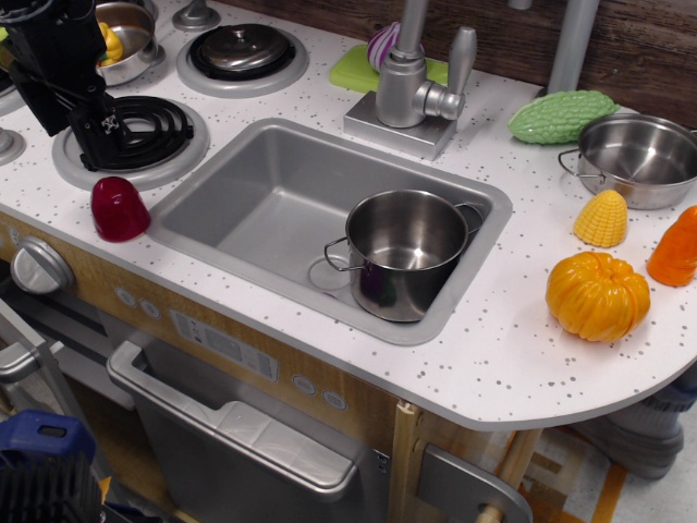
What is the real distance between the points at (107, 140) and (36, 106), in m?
0.059
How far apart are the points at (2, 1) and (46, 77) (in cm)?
4.9
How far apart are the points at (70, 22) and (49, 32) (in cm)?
1.4
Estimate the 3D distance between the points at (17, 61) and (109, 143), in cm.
7.8
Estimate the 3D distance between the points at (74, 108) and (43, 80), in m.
0.025
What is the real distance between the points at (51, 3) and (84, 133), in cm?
7.7
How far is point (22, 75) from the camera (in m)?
0.440
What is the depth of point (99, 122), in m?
0.413
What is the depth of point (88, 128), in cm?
41.7
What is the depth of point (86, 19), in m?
0.406
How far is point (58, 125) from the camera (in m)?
0.477
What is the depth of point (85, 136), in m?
0.420
